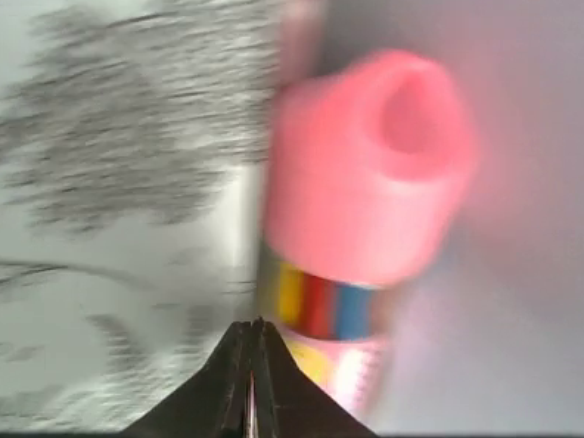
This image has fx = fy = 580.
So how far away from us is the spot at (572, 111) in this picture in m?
0.11 m.
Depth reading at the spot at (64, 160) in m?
0.09 m.
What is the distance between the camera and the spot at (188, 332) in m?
0.14 m.
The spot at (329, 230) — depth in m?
0.12 m.
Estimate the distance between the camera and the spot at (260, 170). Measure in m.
0.12 m.
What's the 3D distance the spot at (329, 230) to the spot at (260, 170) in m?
0.02 m.
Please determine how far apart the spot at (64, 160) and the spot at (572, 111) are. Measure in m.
0.09 m.
